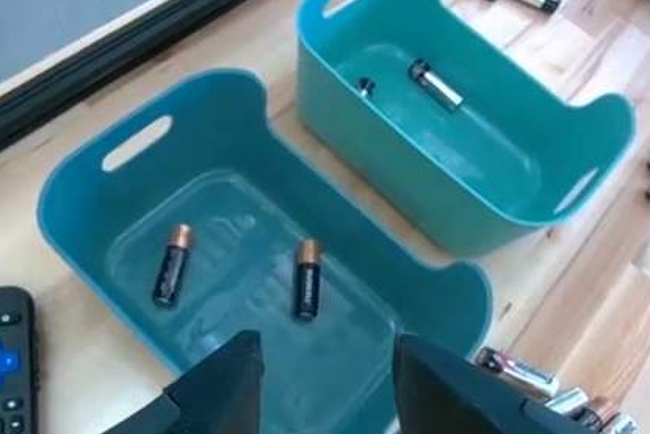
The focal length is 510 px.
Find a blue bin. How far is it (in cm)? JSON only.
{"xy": [220, 179], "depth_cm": 33.4}
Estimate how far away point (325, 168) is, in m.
0.358
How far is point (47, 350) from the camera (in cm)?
28.1
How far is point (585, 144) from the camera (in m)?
0.345
